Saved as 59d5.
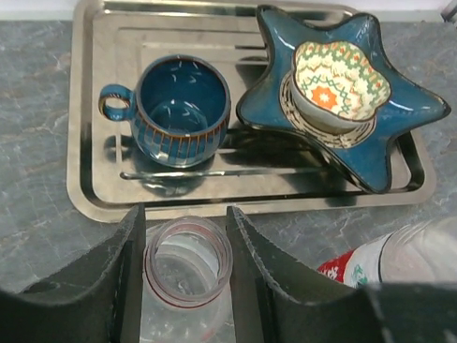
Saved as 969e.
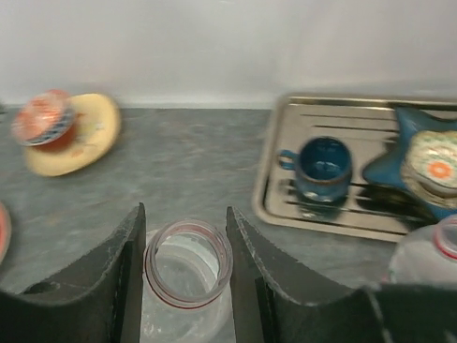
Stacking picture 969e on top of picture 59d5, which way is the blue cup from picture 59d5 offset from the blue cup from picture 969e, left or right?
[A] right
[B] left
B
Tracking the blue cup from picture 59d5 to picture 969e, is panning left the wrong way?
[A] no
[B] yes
B
